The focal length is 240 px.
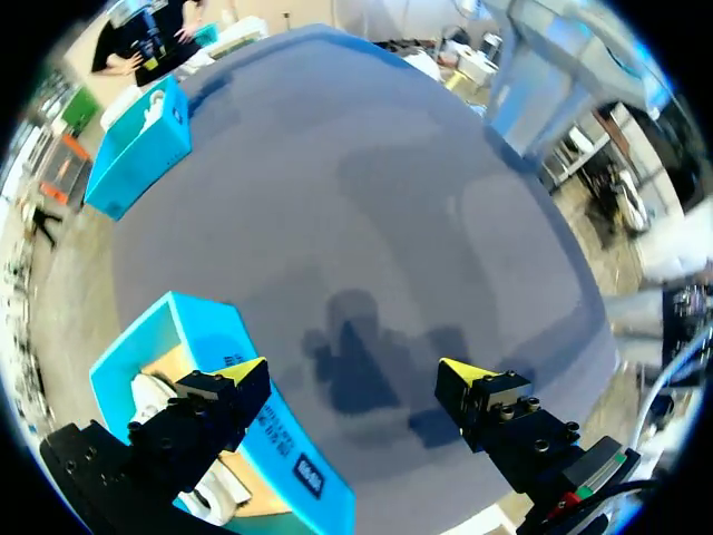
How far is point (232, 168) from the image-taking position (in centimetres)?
38.7

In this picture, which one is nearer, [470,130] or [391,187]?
[391,187]

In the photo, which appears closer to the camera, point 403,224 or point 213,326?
point 213,326

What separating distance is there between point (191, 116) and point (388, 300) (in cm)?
73.9

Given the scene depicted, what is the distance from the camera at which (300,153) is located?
0.39m

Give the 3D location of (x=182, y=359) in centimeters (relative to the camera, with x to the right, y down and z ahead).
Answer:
(-29.4, 14.7, 30.3)

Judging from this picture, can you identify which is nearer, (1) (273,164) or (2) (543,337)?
(2) (543,337)

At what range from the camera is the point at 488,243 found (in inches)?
13.36

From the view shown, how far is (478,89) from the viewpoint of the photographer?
147.7cm

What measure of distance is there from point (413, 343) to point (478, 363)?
0.11 m

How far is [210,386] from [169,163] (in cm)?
59.3

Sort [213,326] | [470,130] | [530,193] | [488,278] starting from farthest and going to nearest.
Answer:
[470,130] > [530,193] > [488,278] > [213,326]

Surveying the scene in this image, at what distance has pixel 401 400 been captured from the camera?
291 mm

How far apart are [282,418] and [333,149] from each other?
439 mm

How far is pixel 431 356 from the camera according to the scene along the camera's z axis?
304 millimetres

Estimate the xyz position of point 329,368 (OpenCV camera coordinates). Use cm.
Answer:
(-3.5, 13.1, 30.4)

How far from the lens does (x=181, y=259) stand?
347mm

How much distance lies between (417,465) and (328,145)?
56.5 centimetres

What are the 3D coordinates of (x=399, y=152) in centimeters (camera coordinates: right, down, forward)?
(8.1, -21.9, 38.2)

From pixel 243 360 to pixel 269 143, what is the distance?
396 millimetres

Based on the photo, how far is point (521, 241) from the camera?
339 mm

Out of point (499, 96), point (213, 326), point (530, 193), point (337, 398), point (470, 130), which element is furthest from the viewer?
point (499, 96)

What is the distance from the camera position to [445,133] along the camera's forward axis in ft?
1.29
